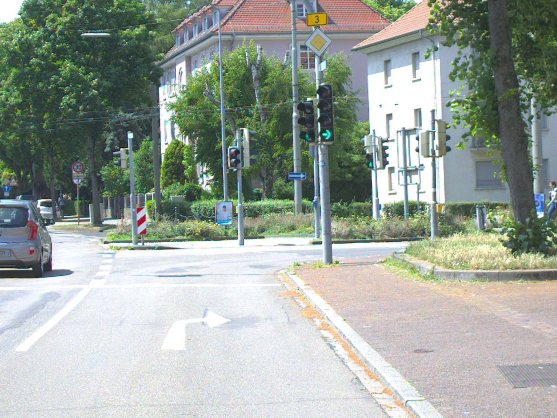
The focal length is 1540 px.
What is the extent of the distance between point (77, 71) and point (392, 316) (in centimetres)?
5926

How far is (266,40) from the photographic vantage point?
79.6m

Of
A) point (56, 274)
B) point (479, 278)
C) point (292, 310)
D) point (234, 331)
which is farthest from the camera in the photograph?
point (56, 274)

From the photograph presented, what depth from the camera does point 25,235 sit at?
2821 cm

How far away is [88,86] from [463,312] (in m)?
59.5

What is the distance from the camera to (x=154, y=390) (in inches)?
480

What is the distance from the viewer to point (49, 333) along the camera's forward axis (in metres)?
17.2

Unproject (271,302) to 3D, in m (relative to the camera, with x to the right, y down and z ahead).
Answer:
(-0.11, 1.31, 21.70)

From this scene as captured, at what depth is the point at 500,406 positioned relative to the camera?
10846 mm

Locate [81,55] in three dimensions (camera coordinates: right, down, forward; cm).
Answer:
(-992, -772, 7756)

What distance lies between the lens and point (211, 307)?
20.9 m

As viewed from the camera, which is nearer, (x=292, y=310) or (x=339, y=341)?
(x=339, y=341)

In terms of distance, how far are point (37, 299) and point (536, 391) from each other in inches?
503

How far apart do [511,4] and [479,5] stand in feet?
2.46

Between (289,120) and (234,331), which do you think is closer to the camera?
(234,331)

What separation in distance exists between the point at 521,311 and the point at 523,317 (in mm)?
755

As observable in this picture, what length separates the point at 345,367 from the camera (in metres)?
13.8

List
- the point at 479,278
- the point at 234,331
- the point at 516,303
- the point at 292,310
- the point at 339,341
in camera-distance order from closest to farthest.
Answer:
the point at 339,341 < the point at 234,331 < the point at 516,303 < the point at 292,310 < the point at 479,278

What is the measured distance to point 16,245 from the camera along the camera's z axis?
28.2 metres

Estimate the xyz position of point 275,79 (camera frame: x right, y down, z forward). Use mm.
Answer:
(-148, -6636, 79672)

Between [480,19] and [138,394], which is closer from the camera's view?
[138,394]

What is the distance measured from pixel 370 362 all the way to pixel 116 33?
211 feet

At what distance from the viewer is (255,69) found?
78.7 metres
